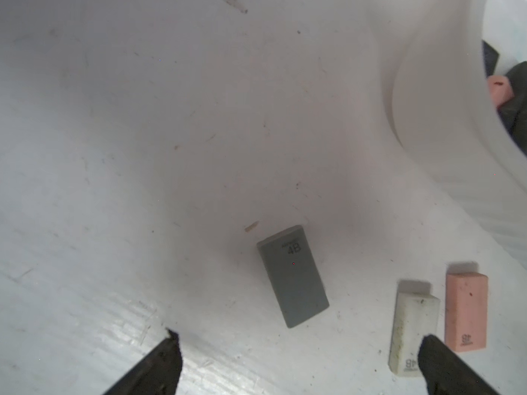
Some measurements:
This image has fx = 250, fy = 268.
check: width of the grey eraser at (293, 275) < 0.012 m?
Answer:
Nope
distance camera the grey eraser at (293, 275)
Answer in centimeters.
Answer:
12.9 cm, roughly.
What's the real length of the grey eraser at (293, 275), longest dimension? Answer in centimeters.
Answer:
That's around 4.6 cm.
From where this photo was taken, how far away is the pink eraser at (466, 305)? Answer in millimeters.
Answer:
It's about 158 mm away.
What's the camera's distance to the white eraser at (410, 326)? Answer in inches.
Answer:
Somewhere near 5.8 in.
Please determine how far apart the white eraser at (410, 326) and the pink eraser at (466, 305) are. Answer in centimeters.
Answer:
Just about 4.2 cm.
